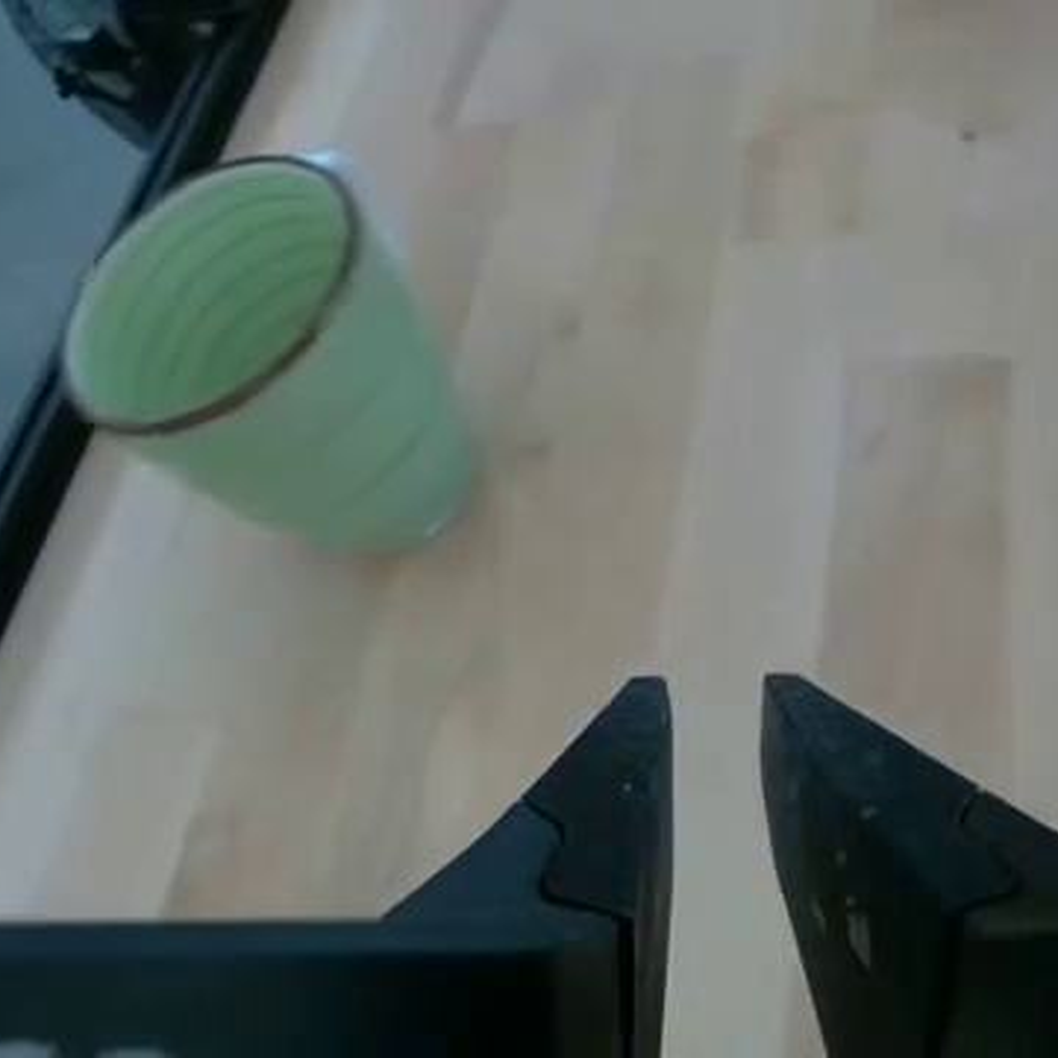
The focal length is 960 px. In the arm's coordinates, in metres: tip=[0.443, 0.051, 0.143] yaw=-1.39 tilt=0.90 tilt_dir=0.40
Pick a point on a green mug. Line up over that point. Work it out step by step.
Green mug: at (230, 280)
Spot straight below the gripper: (818, 903)
Offset right in the picture ≈ -0.147 m
Offset up in the picture ≈ 0.165 m
Picture right, in the arm's axes = (cos(yaw), sin(yaw)) = (cos(-1.39), sin(-1.39)) = (0.180, -0.984)
Picture up, in the arm's axes = (-sin(yaw), cos(yaw)) = (0.984, 0.180)
Move = offset right × picture right + offset up × picture up = -0.147 × (0.180, -0.984) + 0.165 × (0.984, 0.180) = (0.136, 0.174) m
Target = tip + move = (0.443, 0.051) + (0.136, 0.174) = (0.579, 0.225) m
Length of the move = √(0.136² + 0.174²) = 0.221 m
Lined up before moving (within 0.02 m)? 0.221 ≥ 0.02, so no
